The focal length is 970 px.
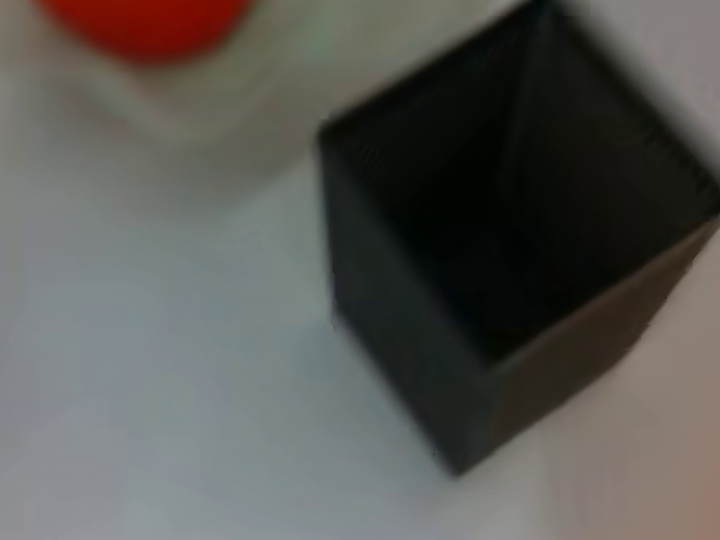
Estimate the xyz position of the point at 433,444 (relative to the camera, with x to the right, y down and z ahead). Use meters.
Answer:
(0.022, 0.053, 0.297)

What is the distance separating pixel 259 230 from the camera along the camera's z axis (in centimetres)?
33.2

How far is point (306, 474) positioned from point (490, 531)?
5.9cm

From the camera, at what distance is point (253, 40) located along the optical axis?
1.164 feet

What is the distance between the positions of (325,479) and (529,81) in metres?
0.133

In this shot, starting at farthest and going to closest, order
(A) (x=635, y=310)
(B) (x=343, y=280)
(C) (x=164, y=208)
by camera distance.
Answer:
1. (C) (x=164, y=208)
2. (B) (x=343, y=280)
3. (A) (x=635, y=310)

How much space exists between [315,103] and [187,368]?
0.106m

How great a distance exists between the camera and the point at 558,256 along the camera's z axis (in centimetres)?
30.2

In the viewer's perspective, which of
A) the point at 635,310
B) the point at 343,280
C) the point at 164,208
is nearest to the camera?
the point at 635,310

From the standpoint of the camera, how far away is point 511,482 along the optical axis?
0.296m

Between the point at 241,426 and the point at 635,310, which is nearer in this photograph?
the point at 635,310

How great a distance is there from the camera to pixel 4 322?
0.323m

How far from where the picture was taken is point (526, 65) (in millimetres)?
257

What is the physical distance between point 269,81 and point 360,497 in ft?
0.500

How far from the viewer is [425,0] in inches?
14.15

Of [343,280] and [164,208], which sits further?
[164,208]

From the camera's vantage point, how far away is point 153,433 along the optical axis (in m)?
0.307

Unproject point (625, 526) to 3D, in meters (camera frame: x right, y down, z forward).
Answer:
(0.079, 0.076, 0.291)

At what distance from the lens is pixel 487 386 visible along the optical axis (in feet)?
0.704

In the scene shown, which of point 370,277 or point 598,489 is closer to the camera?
point 370,277

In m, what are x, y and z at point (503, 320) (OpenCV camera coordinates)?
(0.046, 0.016, 0.313)

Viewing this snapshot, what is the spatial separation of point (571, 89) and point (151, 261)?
0.503ft

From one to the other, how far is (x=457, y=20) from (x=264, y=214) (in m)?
0.102
